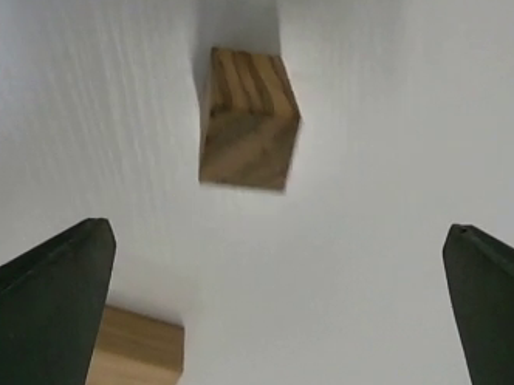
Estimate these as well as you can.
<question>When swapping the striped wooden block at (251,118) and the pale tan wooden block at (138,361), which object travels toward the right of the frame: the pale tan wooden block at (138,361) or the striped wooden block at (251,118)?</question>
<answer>the pale tan wooden block</answer>
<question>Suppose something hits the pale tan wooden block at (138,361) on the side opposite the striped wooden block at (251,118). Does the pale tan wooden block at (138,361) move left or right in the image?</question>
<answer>right</answer>
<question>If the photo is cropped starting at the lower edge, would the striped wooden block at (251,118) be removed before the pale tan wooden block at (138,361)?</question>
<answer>no</answer>
